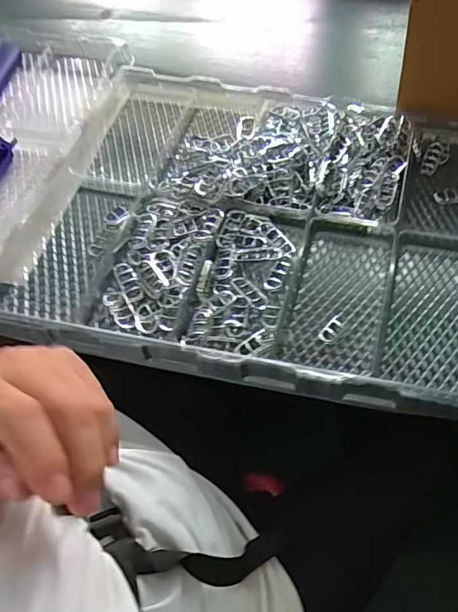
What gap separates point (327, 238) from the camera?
1.755 feet

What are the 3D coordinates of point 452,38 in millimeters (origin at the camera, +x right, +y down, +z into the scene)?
(266, -311, 519)

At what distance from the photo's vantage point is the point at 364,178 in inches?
22.12

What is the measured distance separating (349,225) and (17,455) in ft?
1.386

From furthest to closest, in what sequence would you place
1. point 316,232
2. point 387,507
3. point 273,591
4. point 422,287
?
point 387,507 > point 316,232 > point 422,287 > point 273,591

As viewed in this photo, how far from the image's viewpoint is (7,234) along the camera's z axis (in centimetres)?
62.0

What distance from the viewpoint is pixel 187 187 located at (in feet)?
1.940

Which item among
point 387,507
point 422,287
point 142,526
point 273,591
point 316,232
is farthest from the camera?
point 387,507

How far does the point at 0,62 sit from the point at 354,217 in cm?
66.0

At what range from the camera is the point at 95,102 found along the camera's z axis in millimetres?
735

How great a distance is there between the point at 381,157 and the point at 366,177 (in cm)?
4.0

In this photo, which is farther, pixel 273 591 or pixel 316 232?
pixel 316 232

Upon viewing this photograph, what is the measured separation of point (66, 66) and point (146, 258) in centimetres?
43.5

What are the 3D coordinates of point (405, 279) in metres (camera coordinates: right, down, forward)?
(0.207, -0.030, 0.496)

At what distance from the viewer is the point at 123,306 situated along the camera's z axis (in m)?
0.536

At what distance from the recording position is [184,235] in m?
0.560

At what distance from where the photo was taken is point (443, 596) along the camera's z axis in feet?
3.035

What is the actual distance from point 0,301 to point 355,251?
1.306 ft

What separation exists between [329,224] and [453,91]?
25.3 cm

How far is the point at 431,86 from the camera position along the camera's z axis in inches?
22.47

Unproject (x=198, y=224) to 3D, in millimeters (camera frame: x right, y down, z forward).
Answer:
(-25, -91, 564)

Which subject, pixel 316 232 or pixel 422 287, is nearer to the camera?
pixel 422 287

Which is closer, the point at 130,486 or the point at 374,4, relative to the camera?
the point at 130,486
